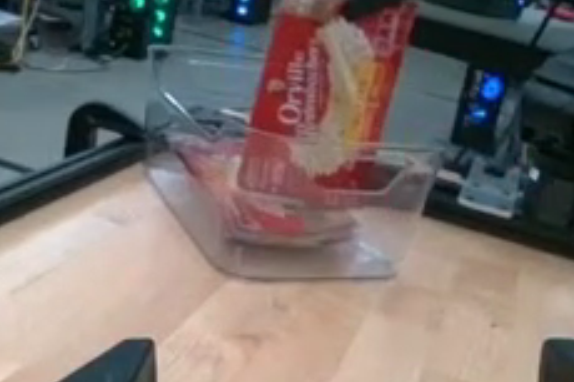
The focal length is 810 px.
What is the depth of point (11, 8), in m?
4.819
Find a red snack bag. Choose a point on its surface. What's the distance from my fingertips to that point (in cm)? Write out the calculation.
Where the fingertips would meet: pixel (346, 368), depth ≈ 11.0 cm
Red snack bag: pixel (333, 63), depth ≈ 55.3 cm
Forward = object depth − fingertip depth = 55.3 − 11.0 = 44.3 cm
Right of the fingertips ≈ 3.2 cm
Down from the fingertips ≈ -13.0 cm
Straight-line distance = √(forward² + right² + down²) = √(44.3² + 3.2² + (-13.0)²) = 46.3 cm
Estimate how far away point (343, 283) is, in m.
0.574
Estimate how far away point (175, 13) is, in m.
5.185
